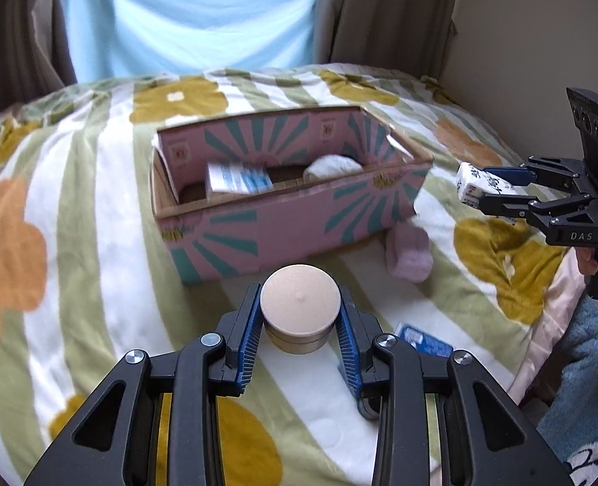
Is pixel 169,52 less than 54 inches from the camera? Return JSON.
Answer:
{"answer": true}
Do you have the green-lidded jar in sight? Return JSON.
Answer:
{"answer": false}
